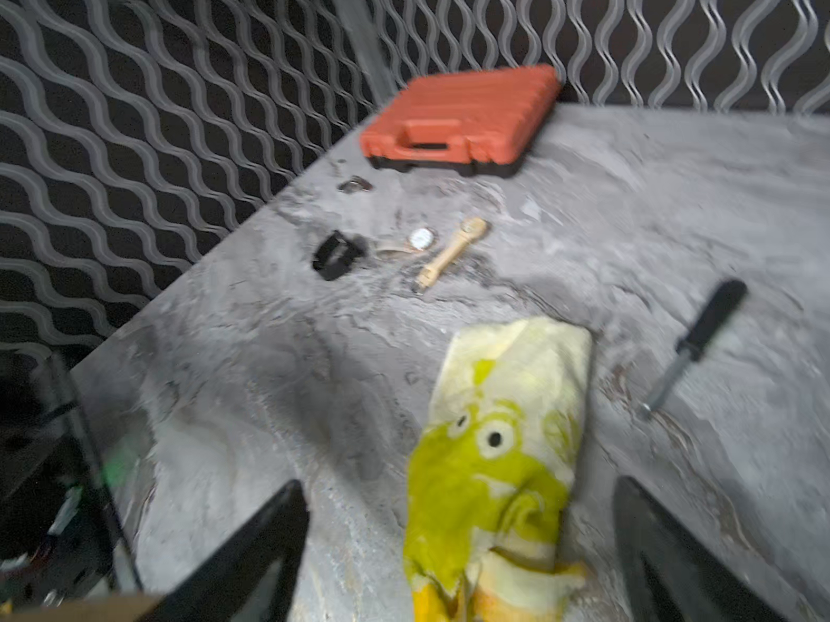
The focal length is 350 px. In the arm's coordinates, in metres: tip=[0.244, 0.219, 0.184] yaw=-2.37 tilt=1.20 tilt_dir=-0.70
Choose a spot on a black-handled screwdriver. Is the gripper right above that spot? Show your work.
Black-handled screwdriver: pixel (730, 291)
Going straight down, the gripper lands at: (529, 571)
Offset right in the picture ≈ 0.180 m
Offset up in the picture ≈ 0.172 m
Picture right, in the arm's axes = (cos(yaw), sin(yaw)) = (cos(-2.37), sin(-2.37)) = (-0.717, -0.697)
Picture up, in the arm's axes = (-sin(yaw), cos(yaw)) = (0.697, -0.717)
Move = offset right × picture right + offset up × picture up = 0.180 × (-0.717, -0.697) + 0.172 × (0.697, -0.717) = (-0.009, -0.249) m
Goal = tip + move = (0.244, 0.219) + (-0.009, -0.249) = (0.235, -0.030) m
Distance to move = √((-0.009)² + (-0.249)²) = 0.249 m
Lined up (within 0.02 m)? 0.249 ≥ 0.02, so no
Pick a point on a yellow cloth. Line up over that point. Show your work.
Yellow cloth: pixel (491, 465)
Going straight down, the gripper lands at: (529, 571)
Offset right in the picture ≈ -0.016 m
Offset up in the picture ≈ 0.051 m
Picture right, in the arm's axes = (cos(yaw), sin(yaw)) = (cos(-2.37), sin(-2.37)) = (-0.717, -0.697)
Picture up, in the arm's axes = (-sin(yaw), cos(yaw)) = (0.697, -0.717)
Move = offset right × picture right + offset up × picture up = -0.016 × (-0.717, -0.697) + 0.051 × (0.697, -0.717) = (0.047, -0.025) m
Goal = tip + move = (0.244, 0.219) + (0.047, -0.025) = (0.291, 0.194) m
Distance to move = √(0.047² + (-0.025)²) = 0.053 m
Lined up before the move (within 0.02 m)? 0.053 ≥ 0.02, so no
